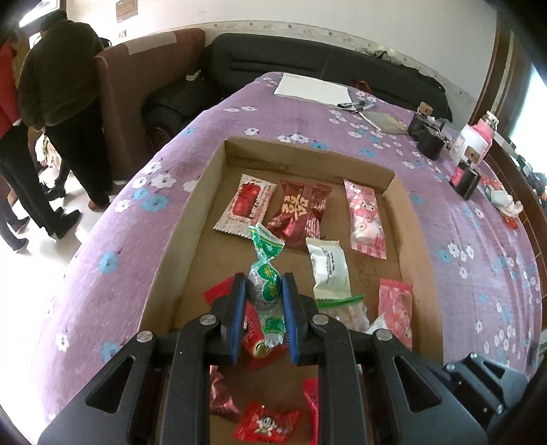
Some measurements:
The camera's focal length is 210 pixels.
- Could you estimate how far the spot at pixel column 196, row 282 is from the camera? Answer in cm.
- Approximately 15.0 centimeters.
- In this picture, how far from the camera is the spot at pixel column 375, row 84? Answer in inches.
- Maybe 39.6 inches.
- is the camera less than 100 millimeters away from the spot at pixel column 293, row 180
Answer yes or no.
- No.
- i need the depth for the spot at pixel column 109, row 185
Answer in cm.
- That's 110.0 centimeters.
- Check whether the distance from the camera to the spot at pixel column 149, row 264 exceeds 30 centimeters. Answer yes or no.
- No.
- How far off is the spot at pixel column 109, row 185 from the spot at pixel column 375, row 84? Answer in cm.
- Just about 185.8 centimeters.
